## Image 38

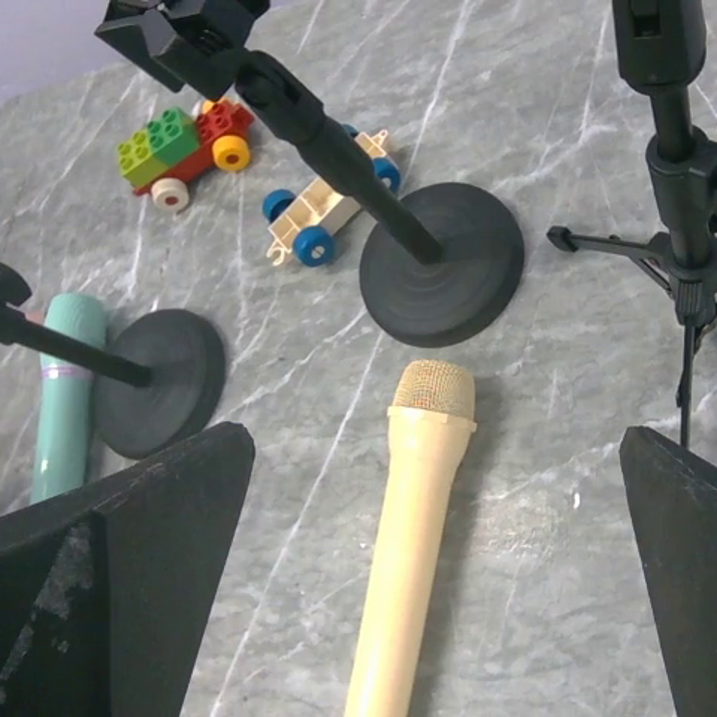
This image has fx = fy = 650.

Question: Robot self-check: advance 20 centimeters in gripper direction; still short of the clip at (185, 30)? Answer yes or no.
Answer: no

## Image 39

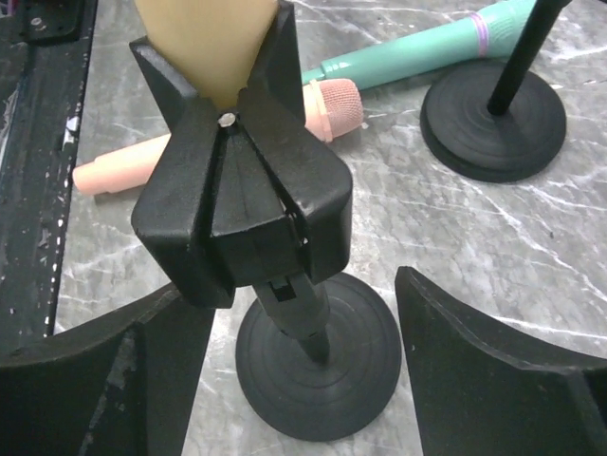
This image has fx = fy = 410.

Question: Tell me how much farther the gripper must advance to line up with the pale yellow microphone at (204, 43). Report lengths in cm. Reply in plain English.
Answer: Along the gripper's pointing direction, the pale yellow microphone at (204, 43) lies ahead of the fingertips by 1.1 centimeters.

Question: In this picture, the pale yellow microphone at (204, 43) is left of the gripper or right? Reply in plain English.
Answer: In the photo, the pale yellow microphone at (204, 43) is found to the left of the gripper.

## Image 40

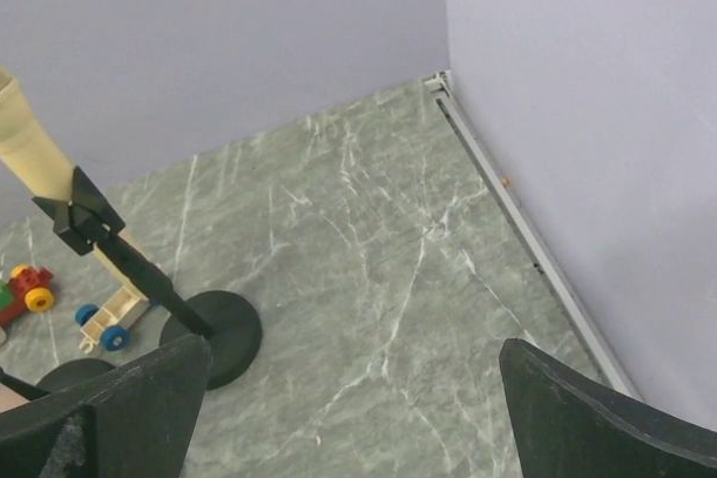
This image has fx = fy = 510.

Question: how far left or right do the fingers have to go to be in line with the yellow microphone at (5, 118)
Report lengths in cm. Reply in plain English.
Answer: The sideways correction needed to align the end effector with the yellow microphone at (5, 118) is 23.3 centimeters to the left.

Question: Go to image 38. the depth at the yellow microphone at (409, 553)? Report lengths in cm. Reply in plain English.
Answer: The distance from the camera to the yellow microphone at (409, 553) is 33.3 centimeters.

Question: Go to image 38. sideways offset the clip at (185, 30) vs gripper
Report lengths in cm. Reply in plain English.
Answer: The horizontal offset in the image from the tool tip to the clip at (185, 30) is 8.7 centimeters to the left.

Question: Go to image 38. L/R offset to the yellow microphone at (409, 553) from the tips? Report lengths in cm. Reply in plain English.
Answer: In the left-right direction, the yellow microphone at (409, 553) is displaced from the claw by 1.9 centimeters to the left.

